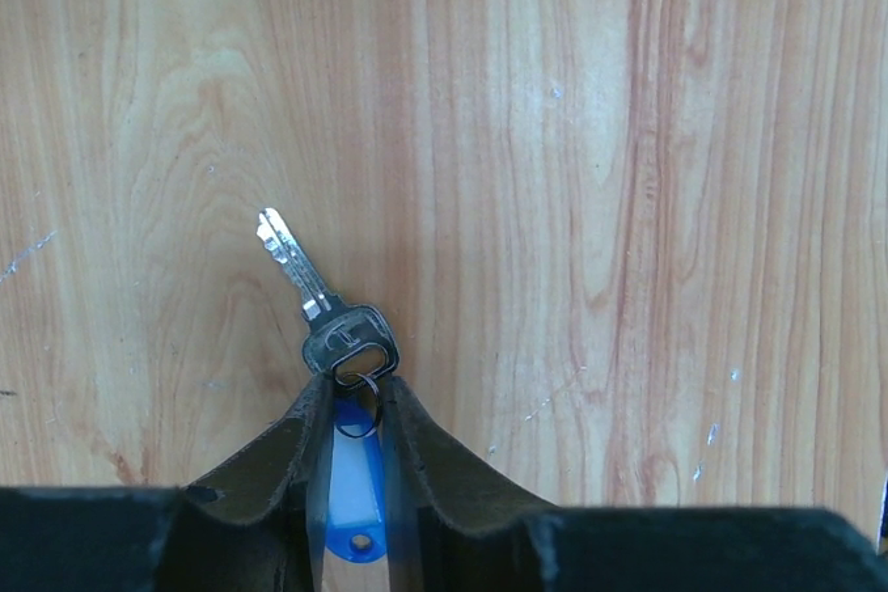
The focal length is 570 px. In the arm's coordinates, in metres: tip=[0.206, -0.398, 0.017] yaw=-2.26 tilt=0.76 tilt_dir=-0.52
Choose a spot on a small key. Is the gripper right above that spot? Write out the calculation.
Small key: at (351, 339)
Where the gripper would land: (358, 386)
Offset right in the picture ~ -0.002 m
Offset up in the picture ~ 0.013 m
Picture right, in the arm's axes = (cos(yaw), sin(yaw)) = (cos(-2.26), sin(-2.26)) = (-0.636, -0.772)
Picture up, in the arm's axes = (-sin(yaw), cos(yaw)) = (0.772, -0.636)
Move = offset right * picture right + offset up * picture up = -0.002 * (-0.636, -0.772) + 0.013 * (0.772, -0.636) = (0.011, -0.007) m
New position = tip + move = (0.206, -0.398) + (0.011, -0.007) = (0.217, -0.405) m
Distance to move = sqrt(0.011**2 + (-0.007)**2) = 0.013 m
Lined up (within 0.02 m)? 0.013 < 0.02, so yes
